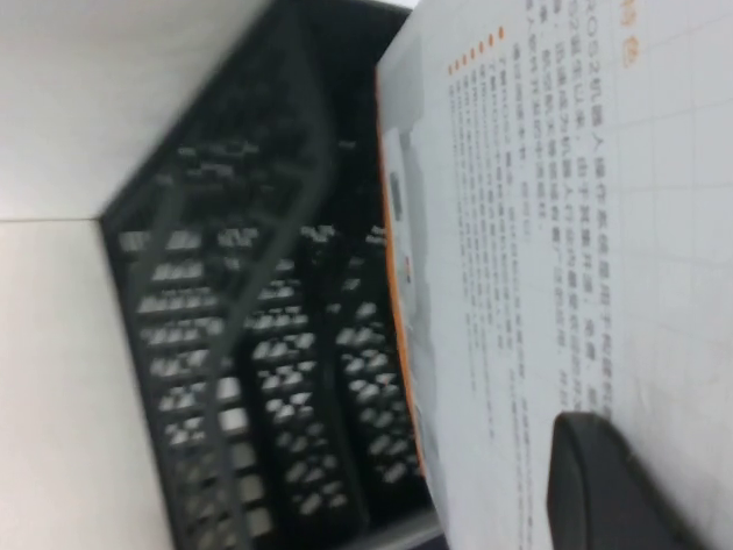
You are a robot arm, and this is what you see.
I wonder if the surface at 43,341 is further away from the camera than the surface at 623,514. Format: JSON -> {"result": true}
Need depth of the surface at 72,490 from the camera. Use mm. Format: JSON -> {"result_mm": 470}
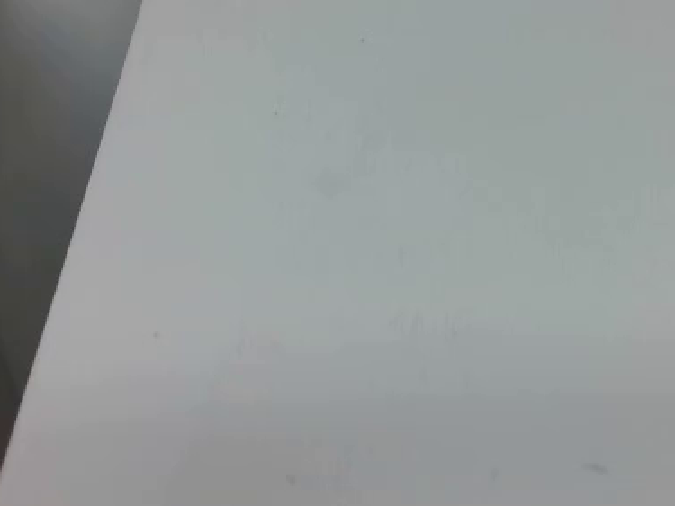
Need depth of the surface at 422,173 from the camera. Use mm. Format: JSON -> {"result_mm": 407}
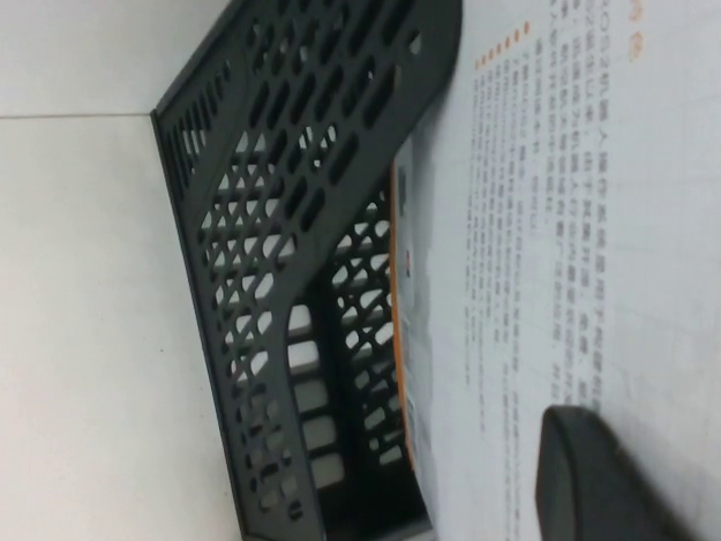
Need depth of the surface at 144,291 from the camera. Use mm. Format: JSON -> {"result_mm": 449}
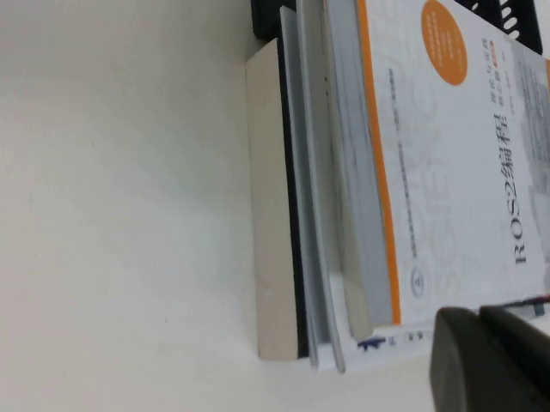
Need depth of the surface at 443,320 from the camera. Use mm. Format: JSON -> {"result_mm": 106}
